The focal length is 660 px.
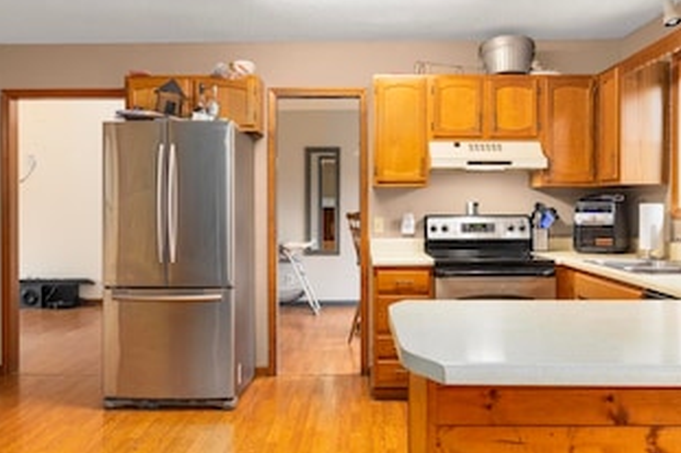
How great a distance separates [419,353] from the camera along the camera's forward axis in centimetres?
140

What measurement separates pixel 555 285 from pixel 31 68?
3934 mm

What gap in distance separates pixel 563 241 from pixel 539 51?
4.54 feet

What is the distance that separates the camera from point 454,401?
1.47 metres

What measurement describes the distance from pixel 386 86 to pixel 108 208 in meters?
1.94

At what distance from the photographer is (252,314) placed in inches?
180

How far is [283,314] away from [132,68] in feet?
11.3

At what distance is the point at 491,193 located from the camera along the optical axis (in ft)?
15.5

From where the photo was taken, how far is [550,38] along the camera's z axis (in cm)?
466

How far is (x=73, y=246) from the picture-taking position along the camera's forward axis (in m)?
7.68

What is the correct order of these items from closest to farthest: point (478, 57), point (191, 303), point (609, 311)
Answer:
point (609, 311)
point (191, 303)
point (478, 57)

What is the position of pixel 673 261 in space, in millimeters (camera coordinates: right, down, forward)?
(1922, 199, 3808)

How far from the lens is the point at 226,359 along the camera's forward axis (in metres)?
3.94

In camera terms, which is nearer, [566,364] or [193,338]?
[566,364]

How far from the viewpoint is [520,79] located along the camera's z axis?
14.4 ft

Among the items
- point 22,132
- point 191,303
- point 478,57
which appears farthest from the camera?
point 22,132

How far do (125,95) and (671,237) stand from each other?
142 inches

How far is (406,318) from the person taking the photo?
1.82 meters

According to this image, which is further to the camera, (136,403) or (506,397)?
(136,403)

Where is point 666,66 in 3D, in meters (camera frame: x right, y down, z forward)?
(1.95, -0.96, 3.90)

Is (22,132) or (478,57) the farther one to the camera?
(22,132)

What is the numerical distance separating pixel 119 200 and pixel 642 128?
3171mm

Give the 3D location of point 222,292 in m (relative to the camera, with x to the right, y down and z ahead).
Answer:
(-0.70, 0.39, 3.94)
